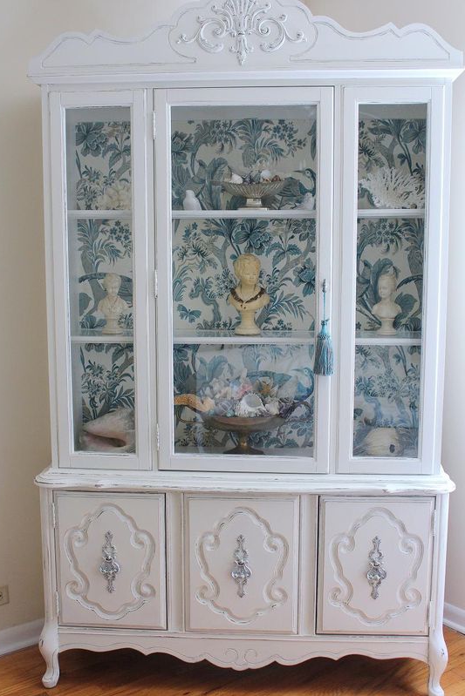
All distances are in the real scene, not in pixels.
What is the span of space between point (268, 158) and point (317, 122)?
204 millimetres

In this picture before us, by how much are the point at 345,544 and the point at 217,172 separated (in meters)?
1.32

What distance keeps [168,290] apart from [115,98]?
641 mm

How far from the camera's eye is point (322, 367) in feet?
6.80

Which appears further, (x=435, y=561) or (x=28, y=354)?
(x=28, y=354)

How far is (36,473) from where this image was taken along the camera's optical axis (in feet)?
8.30

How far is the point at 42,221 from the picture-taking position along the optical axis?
2.47m

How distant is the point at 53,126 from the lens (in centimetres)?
208

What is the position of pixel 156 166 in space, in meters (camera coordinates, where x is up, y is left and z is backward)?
(0.59, 0.25, -2.08)

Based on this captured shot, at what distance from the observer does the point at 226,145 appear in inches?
84.2

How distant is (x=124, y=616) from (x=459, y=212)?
1938mm

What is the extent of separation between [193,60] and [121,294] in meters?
0.79

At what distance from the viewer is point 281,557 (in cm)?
211

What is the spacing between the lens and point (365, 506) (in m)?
2.09

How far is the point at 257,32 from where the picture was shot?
2010mm

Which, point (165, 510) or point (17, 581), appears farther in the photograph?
point (17, 581)

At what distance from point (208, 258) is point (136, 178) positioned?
13.9 inches

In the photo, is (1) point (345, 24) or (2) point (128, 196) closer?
(2) point (128, 196)

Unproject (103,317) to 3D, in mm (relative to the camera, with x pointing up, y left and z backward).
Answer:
(105, 445, -2188)

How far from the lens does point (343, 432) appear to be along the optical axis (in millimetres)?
2116

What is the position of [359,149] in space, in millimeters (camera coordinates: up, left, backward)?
(648, -415, -2069)
